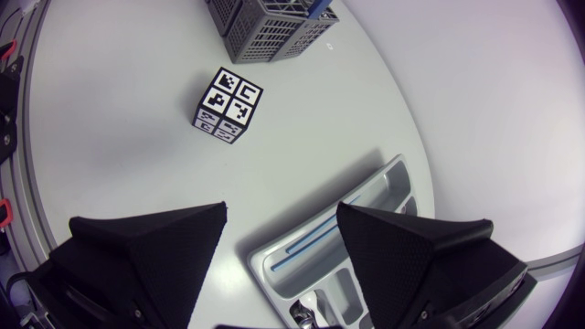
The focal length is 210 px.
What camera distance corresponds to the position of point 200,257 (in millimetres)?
73

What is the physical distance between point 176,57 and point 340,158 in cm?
32.1

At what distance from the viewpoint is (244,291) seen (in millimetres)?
228

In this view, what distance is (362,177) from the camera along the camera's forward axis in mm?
387

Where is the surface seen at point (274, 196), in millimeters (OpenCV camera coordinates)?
(-13, 60, 285)

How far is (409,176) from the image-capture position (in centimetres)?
38.1

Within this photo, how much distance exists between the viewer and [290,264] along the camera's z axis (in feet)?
0.883

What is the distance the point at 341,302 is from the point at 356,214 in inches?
12.35

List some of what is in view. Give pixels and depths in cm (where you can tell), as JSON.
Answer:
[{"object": "drawer tray", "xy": [384, 178]}, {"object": "marker cube", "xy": [228, 104], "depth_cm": 21.6}]

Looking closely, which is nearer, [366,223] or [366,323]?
[366,223]

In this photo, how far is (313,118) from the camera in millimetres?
354

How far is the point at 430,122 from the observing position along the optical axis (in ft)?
1.856

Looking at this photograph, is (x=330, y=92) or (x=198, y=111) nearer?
(x=198, y=111)

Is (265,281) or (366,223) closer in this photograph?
(366,223)

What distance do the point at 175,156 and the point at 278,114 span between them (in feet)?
0.542

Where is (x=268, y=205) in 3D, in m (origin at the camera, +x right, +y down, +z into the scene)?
(-0.022, 0.070, 0.277)

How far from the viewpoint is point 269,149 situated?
0.977 feet

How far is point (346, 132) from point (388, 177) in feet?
0.478
